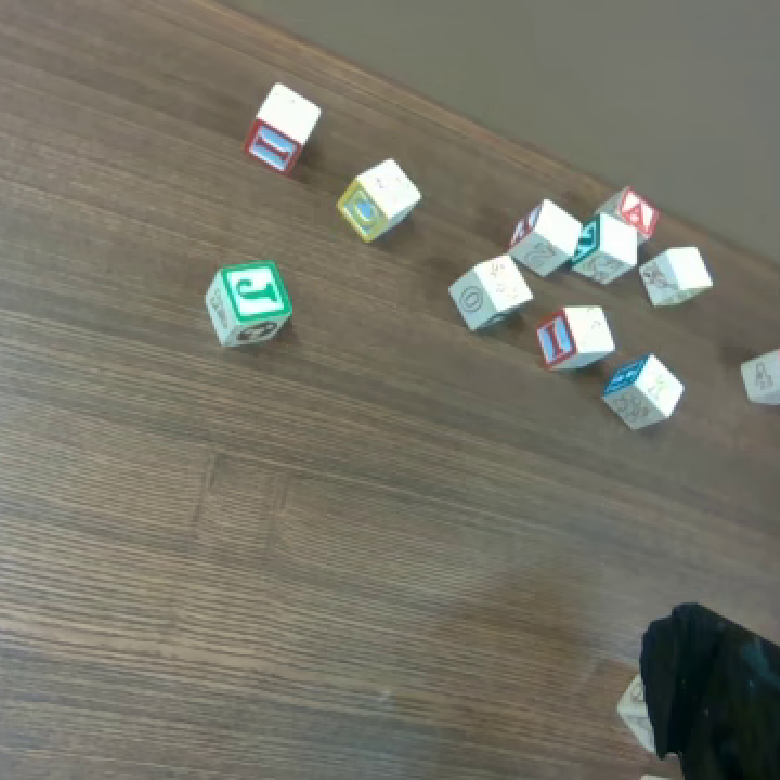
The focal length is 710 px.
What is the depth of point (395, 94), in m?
0.464
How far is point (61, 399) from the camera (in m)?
0.315
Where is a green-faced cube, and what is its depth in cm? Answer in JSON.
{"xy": [248, 295], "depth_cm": 33.5}
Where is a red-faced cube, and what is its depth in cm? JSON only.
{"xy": [287, 118], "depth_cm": 38.2}
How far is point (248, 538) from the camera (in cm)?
32.6
